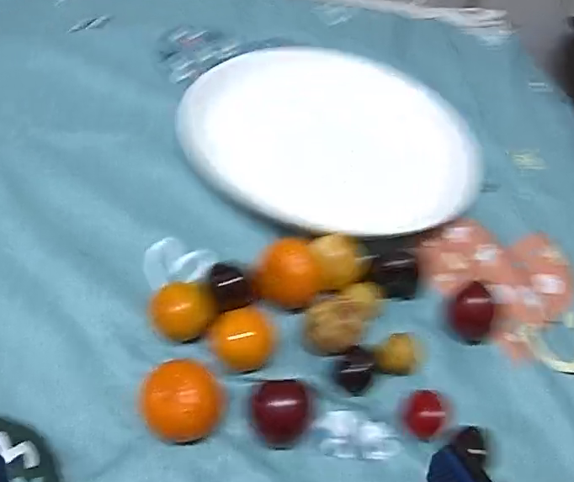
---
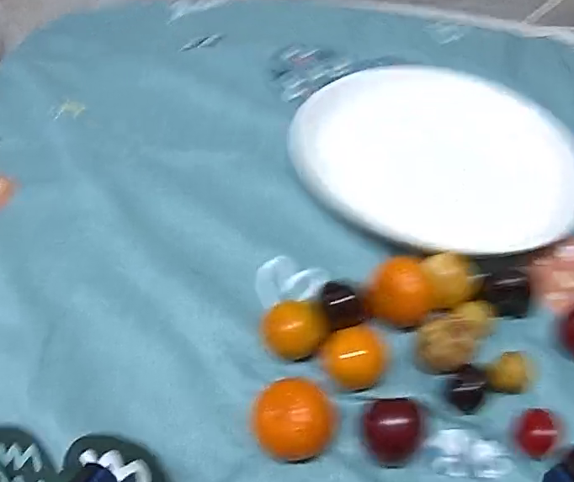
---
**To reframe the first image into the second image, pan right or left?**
left

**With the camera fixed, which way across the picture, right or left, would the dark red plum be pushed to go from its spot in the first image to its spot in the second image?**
right

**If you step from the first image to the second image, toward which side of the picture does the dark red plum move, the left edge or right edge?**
right edge

